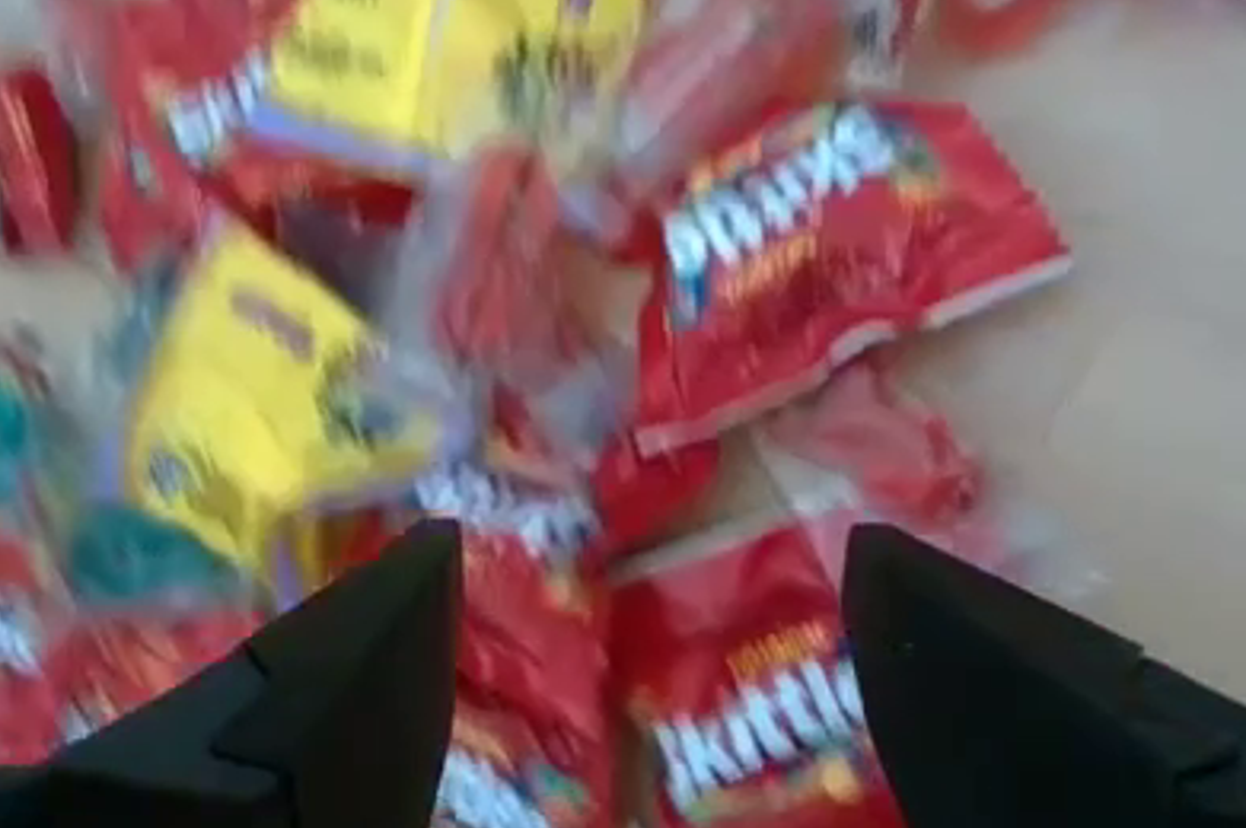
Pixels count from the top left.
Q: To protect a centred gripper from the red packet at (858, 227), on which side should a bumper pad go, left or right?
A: right
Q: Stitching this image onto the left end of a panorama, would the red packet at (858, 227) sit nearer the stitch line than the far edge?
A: yes
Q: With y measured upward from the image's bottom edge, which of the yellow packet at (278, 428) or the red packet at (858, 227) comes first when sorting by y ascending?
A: the yellow packet
